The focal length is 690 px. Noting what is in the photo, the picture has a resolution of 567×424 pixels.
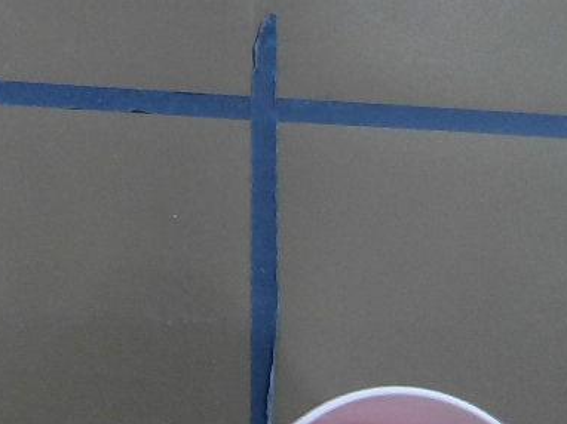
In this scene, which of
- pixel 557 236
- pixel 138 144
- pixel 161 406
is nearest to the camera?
pixel 161 406

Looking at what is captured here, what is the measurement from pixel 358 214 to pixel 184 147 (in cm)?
6.8

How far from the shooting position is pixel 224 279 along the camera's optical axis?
0.795ft

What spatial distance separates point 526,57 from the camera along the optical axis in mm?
289

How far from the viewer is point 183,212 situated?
24.5cm

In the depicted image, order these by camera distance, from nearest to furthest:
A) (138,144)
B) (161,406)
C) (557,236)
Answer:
(161,406), (138,144), (557,236)

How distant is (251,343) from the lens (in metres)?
0.239

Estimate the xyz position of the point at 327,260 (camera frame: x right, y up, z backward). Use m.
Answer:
(0.015, -0.017, -0.251)

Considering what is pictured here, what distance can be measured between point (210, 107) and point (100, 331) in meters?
0.091

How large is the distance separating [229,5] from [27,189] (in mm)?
106

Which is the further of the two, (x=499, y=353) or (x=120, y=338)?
(x=499, y=353)

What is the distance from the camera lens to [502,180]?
0.894 ft

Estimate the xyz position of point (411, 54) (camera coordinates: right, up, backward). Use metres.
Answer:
(0.051, 0.063, -0.280)

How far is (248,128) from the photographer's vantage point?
0.258 metres

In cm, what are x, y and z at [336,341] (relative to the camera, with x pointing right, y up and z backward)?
(1.8, -4.5, -24.4)

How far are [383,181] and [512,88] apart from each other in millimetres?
69

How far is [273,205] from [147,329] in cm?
6.3

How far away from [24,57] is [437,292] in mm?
174

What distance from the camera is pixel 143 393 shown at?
22.8 centimetres

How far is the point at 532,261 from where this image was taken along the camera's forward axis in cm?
26.6

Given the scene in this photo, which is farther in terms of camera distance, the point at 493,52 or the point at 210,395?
the point at 493,52

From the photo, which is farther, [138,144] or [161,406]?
[138,144]

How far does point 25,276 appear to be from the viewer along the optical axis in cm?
22.9
